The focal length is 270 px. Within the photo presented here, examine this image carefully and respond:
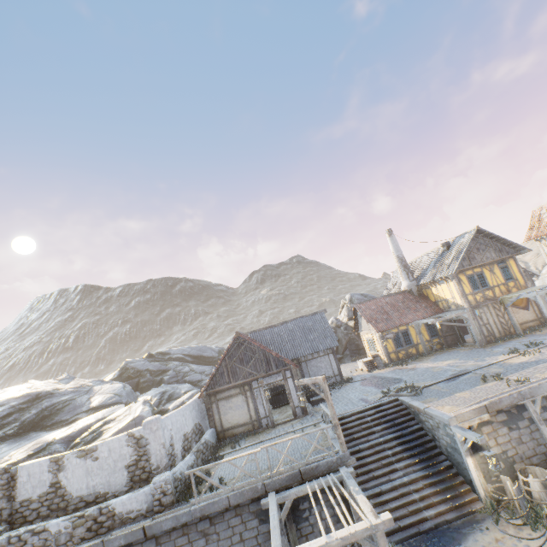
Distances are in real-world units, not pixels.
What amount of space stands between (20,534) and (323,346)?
18469 millimetres

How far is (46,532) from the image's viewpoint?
1009 centimetres

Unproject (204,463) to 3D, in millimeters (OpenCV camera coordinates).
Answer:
(-3469, 9588, 13789)

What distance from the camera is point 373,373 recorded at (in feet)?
73.9

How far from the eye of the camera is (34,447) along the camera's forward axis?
15539 millimetres

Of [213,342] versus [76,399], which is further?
[213,342]

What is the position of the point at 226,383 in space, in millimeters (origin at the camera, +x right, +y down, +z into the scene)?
(-2845, 6707, 16703)

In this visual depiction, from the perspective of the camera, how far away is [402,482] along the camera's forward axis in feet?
38.3

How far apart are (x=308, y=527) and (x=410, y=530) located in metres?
3.87

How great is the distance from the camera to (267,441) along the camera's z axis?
14547 mm

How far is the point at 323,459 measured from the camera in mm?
10922

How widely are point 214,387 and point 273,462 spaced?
6027 mm

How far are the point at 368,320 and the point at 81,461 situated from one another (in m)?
21.4

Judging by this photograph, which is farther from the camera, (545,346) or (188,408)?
(545,346)

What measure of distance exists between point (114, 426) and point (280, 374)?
10340mm

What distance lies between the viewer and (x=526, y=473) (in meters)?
10.9

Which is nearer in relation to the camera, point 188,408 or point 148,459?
point 148,459

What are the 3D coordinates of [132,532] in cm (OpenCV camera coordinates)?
(-510, 938, 992)

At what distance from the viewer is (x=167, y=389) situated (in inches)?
1055

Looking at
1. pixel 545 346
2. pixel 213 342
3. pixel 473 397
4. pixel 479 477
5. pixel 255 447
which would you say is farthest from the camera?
pixel 213 342

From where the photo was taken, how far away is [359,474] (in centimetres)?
1234

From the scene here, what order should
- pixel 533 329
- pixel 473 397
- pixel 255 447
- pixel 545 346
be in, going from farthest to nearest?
pixel 533 329 > pixel 545 346 > pixel 255 447 > pixel 473 397

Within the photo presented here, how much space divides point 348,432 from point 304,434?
4.40 metres
